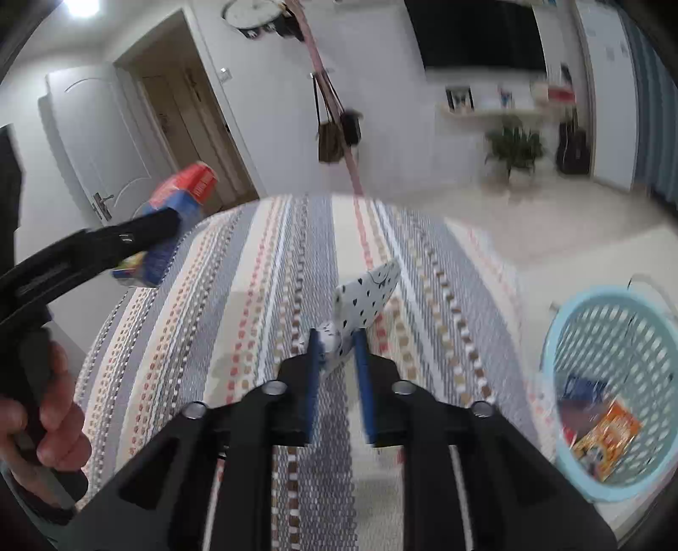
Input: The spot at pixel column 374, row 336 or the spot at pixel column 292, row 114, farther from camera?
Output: spot at pixel column 292, row 114
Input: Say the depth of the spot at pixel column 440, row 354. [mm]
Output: 153
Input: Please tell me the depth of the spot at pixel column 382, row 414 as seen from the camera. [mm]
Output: 70
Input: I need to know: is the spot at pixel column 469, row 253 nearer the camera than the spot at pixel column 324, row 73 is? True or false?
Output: true
